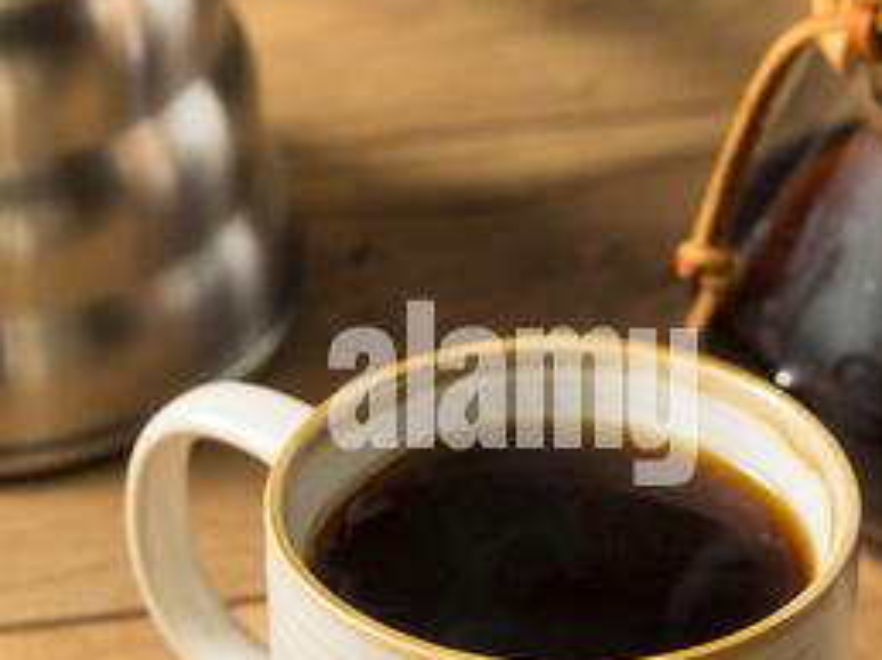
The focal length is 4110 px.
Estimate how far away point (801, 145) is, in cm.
73.1
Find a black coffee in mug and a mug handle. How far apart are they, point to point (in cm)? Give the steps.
Black coffee in mug: pixel (562, 552), depth ≈ 62.0 cm
Mug handle: pixel (172, 535), depth ≈ 65.2 cm
Offset in the image plane ≈ 6.1 cm
Depth offset = 65.2 - 62.0 = 3.2 cm
Straight-line distance = √(offset in the image plane² + depth offset²) = √(6.1² + 3.2²) = 6.9 cm
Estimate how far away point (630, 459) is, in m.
0.639
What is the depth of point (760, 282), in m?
0.719
